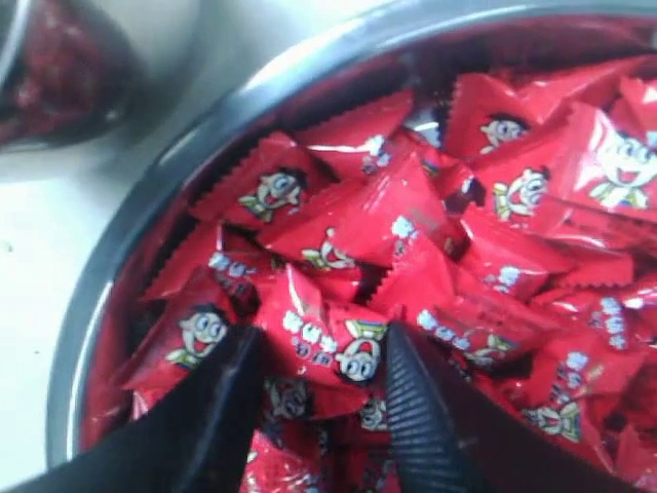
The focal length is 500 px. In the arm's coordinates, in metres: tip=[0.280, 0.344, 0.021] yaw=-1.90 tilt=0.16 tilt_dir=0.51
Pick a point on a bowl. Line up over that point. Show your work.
Bowl: at (416, 43)
Spot straight below the gripper: (324, 359)
Offset right in the picture ≈ 0.016 m
Offset up in the picture ≈ 0.071 m
Picture right, in the arm's axes = (cos(yaw), sin(yaw)) = (cos(-1.90), sin(-1.90)) = (-0.323, -0.946)
Picture up, in the arm's axes = (-sin(yaw), cos(yaw)) = (0.946, -0.323)
Move = offset right · picture right + offset up · picture up = 0.016 · (-0.323, -0.946) + 0.071 · (0.946, -0.323) = (0.062, -0.038) m
Goal = tip + move = (0.280, 0.344) + (0.062, -0.038) = (0.342, 0.306) m
Distance to move = √(0.062² + (-0.038)²) = 0.073 m
Already lined up (within 0.02 m)? 0.073 ≥ 0.02, so no
